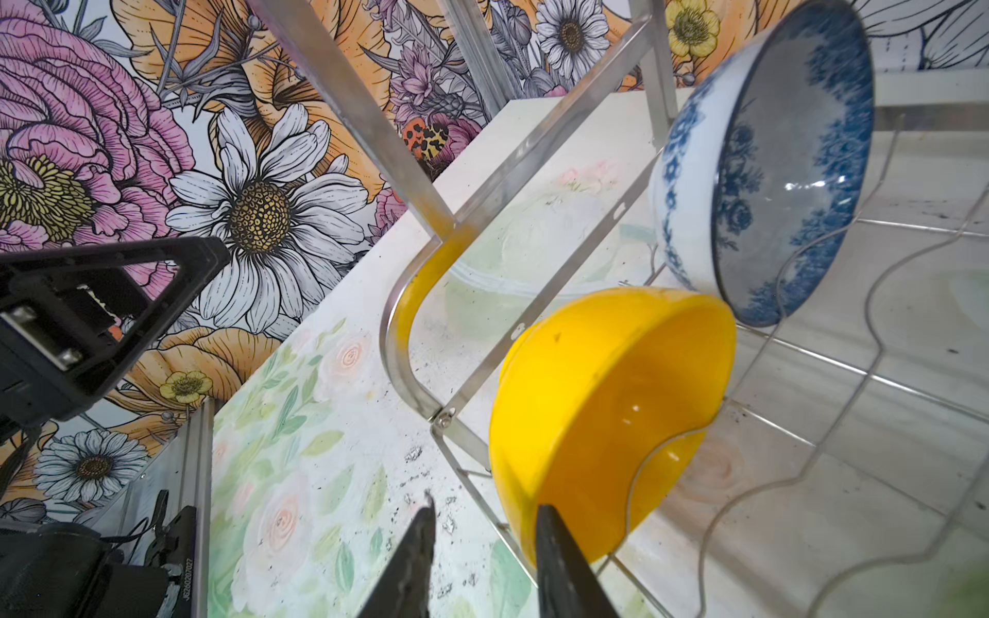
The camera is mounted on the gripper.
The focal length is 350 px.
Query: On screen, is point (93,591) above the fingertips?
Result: No.
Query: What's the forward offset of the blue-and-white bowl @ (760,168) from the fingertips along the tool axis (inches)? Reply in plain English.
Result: The forward offset of the blue-and-white bowl @ (760,168) from the gripper's fingertips along the gripper's axis is 5.2 inches.
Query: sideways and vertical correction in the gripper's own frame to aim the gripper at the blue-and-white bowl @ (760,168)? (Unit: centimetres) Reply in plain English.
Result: Aligning the claw with the blue-and-white bowl @ (760,168) in the gripper frame takes 14.6 centimetres right and 7.6 centimetres up.
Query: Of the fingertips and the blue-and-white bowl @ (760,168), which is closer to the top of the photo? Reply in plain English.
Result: The blue-and-white bowl @ (760,168) is closer to the top edge than the fingertips.
